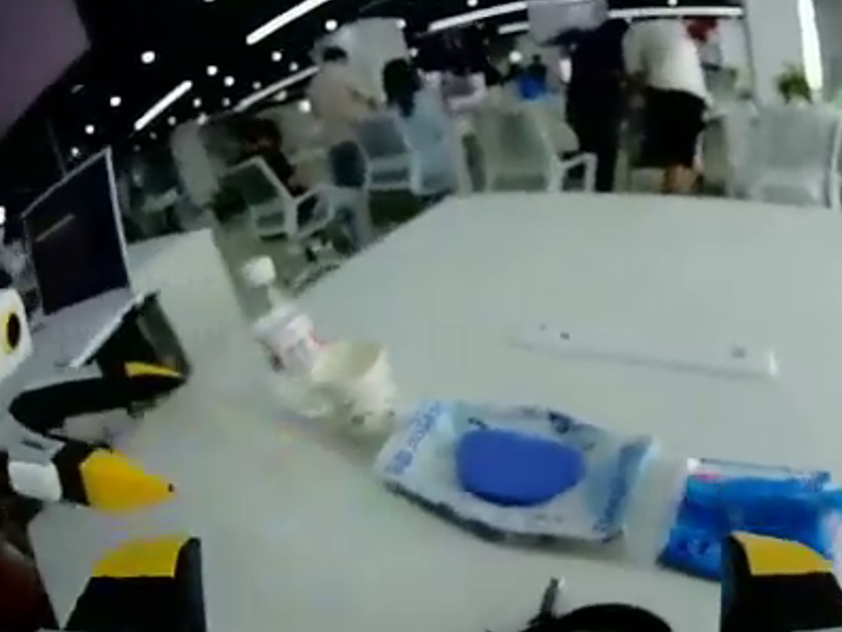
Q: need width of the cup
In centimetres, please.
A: 7.3
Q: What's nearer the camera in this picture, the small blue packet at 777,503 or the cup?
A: small blue packet
